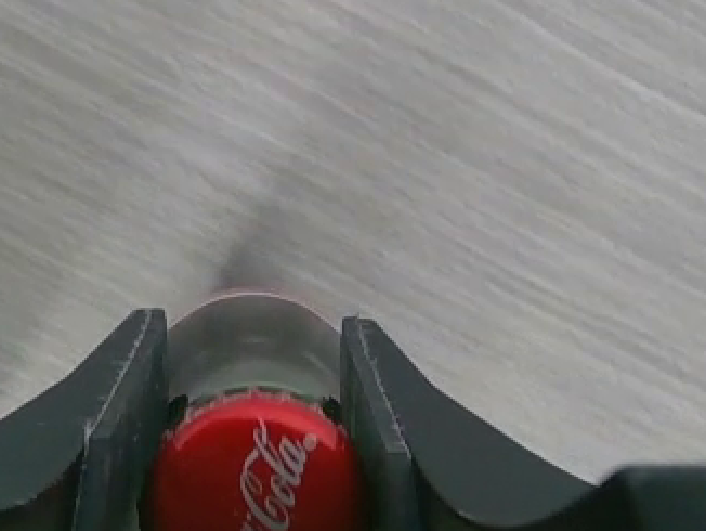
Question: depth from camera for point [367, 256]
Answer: 348 millimetres.

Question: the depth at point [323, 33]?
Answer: 352 millimetres.

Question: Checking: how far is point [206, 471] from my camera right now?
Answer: 101 millimetres.

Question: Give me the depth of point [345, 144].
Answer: 350 millimetres.

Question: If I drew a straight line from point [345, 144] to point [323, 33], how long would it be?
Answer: 48 millimetres.

